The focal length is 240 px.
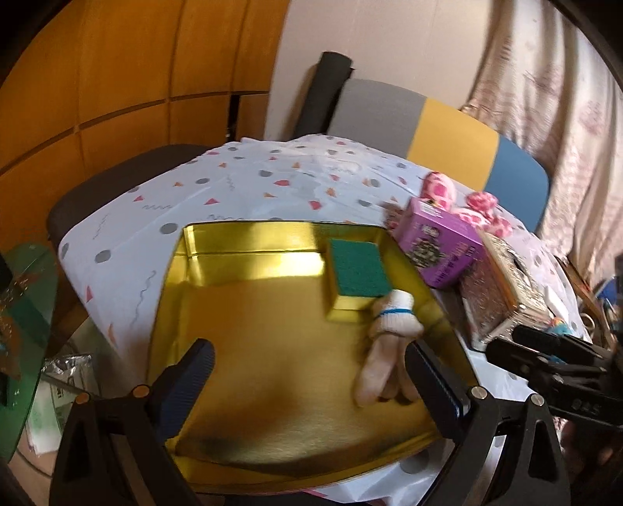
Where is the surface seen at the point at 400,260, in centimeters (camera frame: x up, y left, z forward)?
(1.5, -12.1, 29.9)

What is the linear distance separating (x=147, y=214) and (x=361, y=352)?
1.341ft

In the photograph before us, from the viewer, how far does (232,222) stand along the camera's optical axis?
0.281 meters

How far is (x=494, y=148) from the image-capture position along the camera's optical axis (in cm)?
71.2

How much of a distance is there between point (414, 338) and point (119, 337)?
12.60 inches

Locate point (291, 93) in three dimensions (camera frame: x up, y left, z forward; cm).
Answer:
(106.3, 10.3, 113.9)

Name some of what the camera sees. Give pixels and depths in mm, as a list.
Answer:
- white glove [384,346]: 220 mm
- purple box [440,243]: 291 mm
- glittery box [502,288]: 229 mm
- green-topped sponge [357,273]: 287 mm
- gold tray [249,253]: 314 mm

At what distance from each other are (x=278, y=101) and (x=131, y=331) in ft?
4.883

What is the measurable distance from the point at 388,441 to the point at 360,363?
0.089 metres

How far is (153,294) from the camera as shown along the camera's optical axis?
0.240 m

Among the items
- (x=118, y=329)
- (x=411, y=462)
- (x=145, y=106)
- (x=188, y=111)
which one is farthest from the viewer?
(x=188, y=111)

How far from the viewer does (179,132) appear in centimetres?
75.2

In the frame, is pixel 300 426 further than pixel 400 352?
No

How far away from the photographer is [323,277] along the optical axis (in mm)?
309

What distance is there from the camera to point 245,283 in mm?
282

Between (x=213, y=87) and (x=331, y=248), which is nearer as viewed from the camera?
(x=331, y=248)

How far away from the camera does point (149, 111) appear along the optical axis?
1.839ft

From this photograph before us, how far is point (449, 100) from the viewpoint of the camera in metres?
0.827
